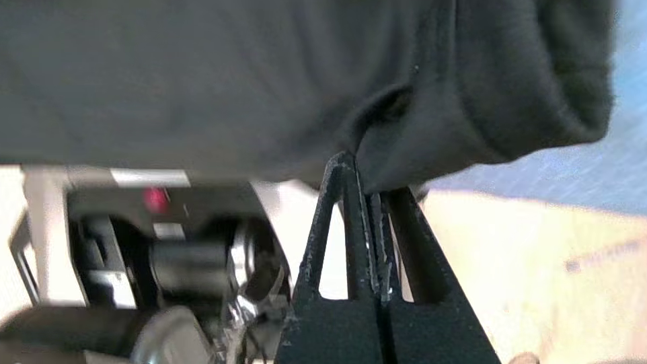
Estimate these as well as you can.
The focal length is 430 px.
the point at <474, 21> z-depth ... 3.9 in
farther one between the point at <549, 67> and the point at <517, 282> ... The point at <517, 282>
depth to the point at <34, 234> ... 23.9 in
